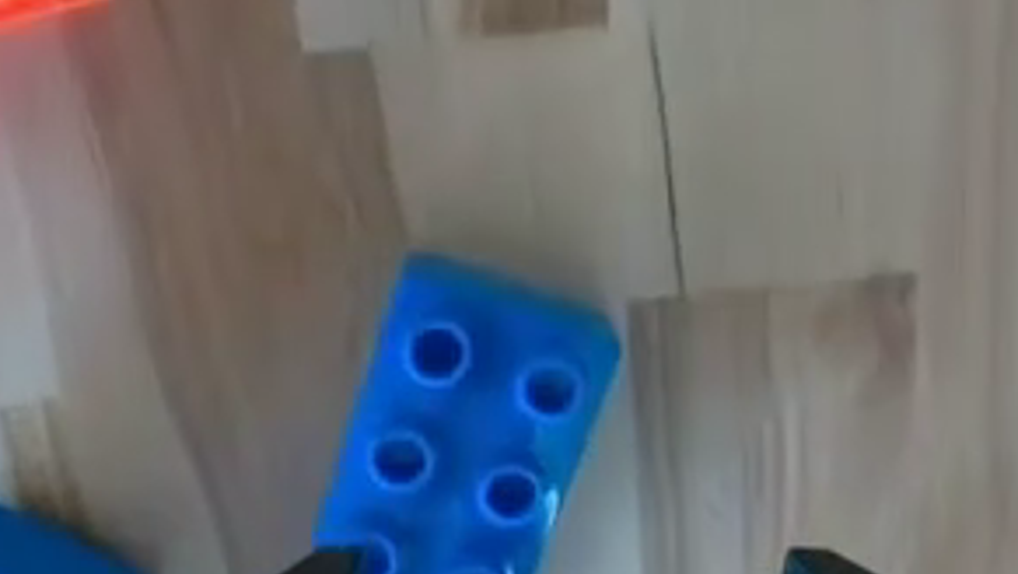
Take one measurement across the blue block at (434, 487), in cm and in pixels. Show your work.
True size ≈ 3.1 cm
Opposite edges: (342, 456), (550, 528)
Apparent size = √((550 − 342)² + (528 − 456)²) = 220 px
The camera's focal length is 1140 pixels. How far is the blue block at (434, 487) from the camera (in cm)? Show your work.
Depth = focal length × true size ÷ apparent size = 1140 × 3.1 ÷ 220 = 16.1 cm
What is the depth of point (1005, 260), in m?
0.172
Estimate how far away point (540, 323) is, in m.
0.155
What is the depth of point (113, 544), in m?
0.185
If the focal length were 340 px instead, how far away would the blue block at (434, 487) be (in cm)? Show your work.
Depth = focal length × true size ÷ apparent size = 340 × 3.1 ÷ 220 = 4.8 cm
